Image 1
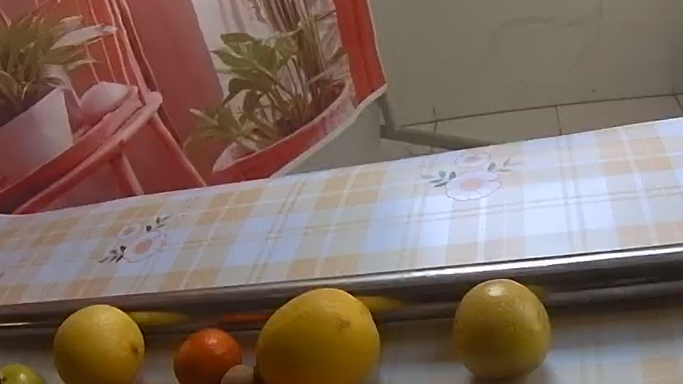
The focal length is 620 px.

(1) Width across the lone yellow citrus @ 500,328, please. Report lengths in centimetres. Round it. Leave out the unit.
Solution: 5
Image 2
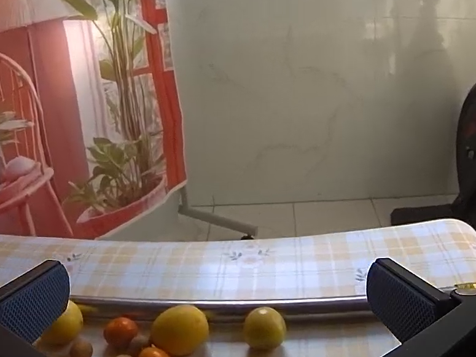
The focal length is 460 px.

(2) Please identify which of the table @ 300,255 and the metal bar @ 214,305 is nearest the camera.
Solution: metal bar
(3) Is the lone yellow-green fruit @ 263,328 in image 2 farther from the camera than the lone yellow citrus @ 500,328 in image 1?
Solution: yes
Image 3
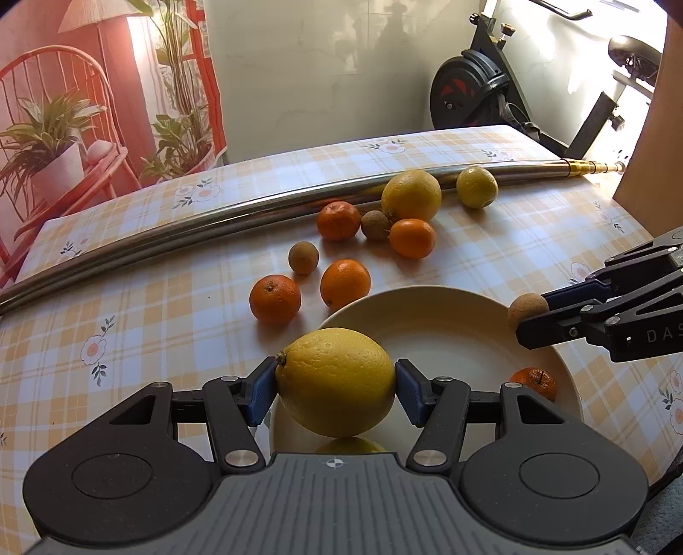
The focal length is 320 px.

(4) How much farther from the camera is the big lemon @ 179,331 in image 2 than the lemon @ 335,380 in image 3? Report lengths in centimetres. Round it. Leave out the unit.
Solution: 34
